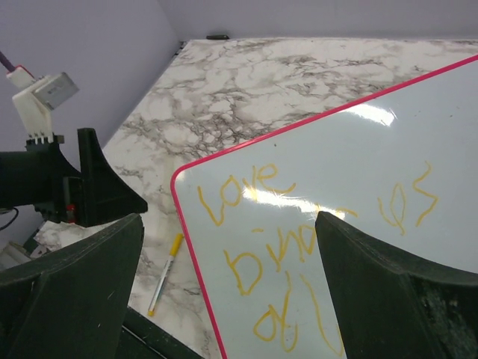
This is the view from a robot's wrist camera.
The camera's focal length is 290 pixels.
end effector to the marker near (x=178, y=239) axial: 18 centimetres.
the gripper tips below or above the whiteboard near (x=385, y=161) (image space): Below.
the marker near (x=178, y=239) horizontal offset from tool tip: Left by 11 centimetres.
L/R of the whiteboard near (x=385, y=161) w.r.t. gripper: Right.
